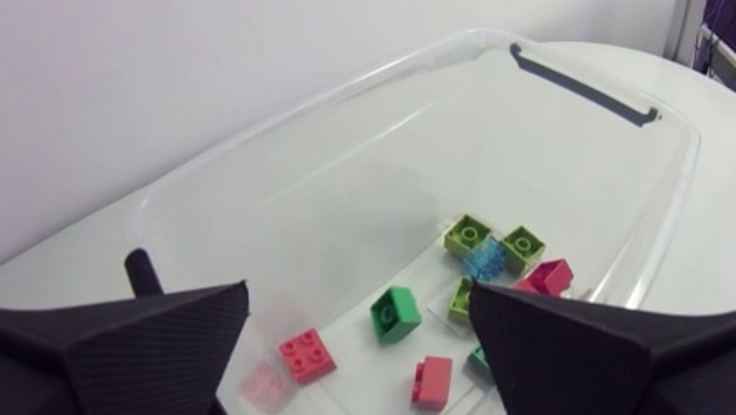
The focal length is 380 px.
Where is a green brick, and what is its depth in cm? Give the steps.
Location: (398, 314)
Opposite edges: (386, 289), (402, 337)
Size in pixels = √((402 - 386)² + (337 - 289)²) = 51 px
True size ≈ 3.8 cm
Depth = focal length × true size / size in pixels = 380 × 3.8 / 51 = 28.3 cm
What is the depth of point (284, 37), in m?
0.443
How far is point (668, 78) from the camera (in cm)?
53.0
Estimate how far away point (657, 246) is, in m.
0.111
